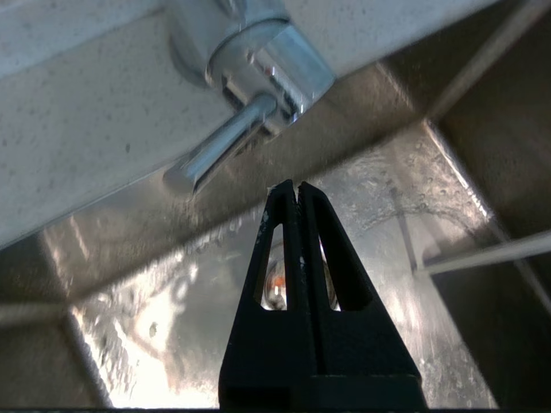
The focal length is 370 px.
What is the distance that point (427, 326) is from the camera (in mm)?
418

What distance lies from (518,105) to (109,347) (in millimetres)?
473

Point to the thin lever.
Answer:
(221, 145)

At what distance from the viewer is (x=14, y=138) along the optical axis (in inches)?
8.27

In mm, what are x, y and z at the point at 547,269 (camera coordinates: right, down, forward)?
(300, 70, 417)

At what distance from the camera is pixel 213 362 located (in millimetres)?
404

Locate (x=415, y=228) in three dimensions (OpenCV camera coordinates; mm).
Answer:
(163, 25, 439)

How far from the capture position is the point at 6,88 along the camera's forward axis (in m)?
0.215

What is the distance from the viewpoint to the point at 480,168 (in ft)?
1.416

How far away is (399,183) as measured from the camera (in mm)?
447

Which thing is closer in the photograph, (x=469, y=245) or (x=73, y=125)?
(x=73, y=125)

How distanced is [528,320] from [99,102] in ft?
1.582

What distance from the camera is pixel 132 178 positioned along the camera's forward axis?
0.704 ft

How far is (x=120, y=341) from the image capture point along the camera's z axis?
397 millimetres

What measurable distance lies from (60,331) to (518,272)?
0.511 m

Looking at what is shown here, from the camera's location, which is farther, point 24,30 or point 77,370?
point 77,370

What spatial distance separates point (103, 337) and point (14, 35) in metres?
0.308

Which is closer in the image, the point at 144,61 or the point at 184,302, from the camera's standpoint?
the point at 144,61
